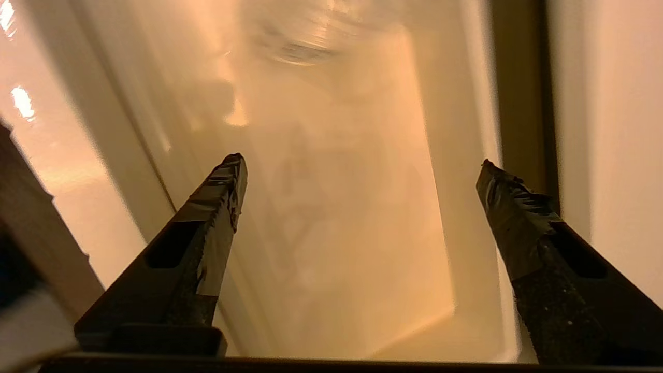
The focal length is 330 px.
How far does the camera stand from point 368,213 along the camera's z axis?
0.916 ft

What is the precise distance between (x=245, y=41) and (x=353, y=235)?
0.17m

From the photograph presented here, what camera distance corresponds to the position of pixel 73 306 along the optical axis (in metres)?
0.49

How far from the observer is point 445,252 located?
31.6 centimetres

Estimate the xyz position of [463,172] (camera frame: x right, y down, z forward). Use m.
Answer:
(0.099, -0.011, 0.252)

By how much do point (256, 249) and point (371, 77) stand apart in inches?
6.13

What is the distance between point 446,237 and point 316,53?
197 millimetres

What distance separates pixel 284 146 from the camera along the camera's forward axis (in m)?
0.24

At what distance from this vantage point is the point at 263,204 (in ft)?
0.81

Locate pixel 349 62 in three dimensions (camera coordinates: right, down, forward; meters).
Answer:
(0.012, -0.091, 0.243)

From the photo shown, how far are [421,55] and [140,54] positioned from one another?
18.5cm

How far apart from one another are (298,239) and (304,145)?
7.4 centimetres

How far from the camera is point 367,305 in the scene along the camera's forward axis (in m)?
0.30

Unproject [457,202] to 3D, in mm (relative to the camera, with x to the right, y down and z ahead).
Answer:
(101, 12, 273)

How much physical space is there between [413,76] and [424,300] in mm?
208

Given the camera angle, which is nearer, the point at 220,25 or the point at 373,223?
the point at 220,25

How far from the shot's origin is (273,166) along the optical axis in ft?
0.80

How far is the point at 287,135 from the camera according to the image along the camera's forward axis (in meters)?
0.24

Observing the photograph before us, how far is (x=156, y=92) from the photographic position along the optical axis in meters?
0.21
